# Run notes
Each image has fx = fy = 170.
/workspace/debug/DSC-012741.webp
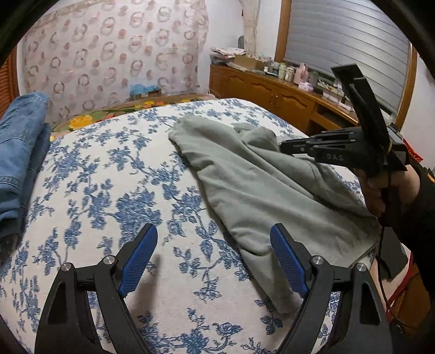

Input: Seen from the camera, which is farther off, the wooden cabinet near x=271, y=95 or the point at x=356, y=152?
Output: Of the wooden cabinet near x=271, y=95 and the point at x=356, y=152, the one sitting further away is the wooden cabinet near x=271, y=95.
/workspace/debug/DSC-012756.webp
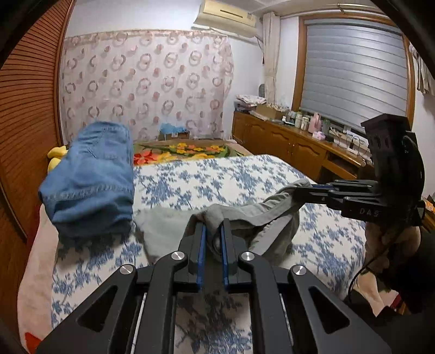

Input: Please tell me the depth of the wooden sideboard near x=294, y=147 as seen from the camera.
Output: Looking through the camera, the wooden sideboard near x=294, y=147 is about 1494 mm away.
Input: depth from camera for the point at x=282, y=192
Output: The camera is separated from the point at x=282, y=192 by 181 mm.
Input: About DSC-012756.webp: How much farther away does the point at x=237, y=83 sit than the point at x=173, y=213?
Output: Along the depth axis, the point at x=237, y=83 lies beyond the point at x=173, y=213 by 1802 mm.
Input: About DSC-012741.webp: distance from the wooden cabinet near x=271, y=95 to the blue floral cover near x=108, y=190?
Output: The direct distance between the wooden cabinet near x=271, y=95 and the blue floral cover near x=108, y=190 works out to 1515 mm.
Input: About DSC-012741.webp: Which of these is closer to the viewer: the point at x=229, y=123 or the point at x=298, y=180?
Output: Between the point at x=229, y=123 and the point at x=298, y=180, the one closer to the camera is the point at x=298, y=180.
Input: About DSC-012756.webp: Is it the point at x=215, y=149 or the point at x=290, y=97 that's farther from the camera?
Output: Looking at the point at x=215, y=149 and the point at x=290, y=97, the one further back is the point at x=290, y=97.
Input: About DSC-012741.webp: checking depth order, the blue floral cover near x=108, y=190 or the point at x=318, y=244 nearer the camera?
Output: In the comparison between the blue floral cover near x=108, y=190 and the point at x=318, y=244, the closer to the camera is the point at x=318, y=244.
